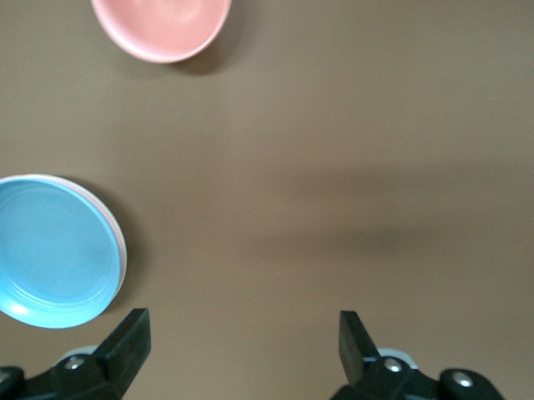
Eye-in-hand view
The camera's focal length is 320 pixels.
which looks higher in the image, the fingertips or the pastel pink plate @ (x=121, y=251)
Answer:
the pastel pink plate @ (x=121, y=251)
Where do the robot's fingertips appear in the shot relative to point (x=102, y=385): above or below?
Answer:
above
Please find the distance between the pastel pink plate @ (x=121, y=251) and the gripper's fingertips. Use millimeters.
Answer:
roughly 291 mm
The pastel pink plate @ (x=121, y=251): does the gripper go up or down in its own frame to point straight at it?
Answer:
down
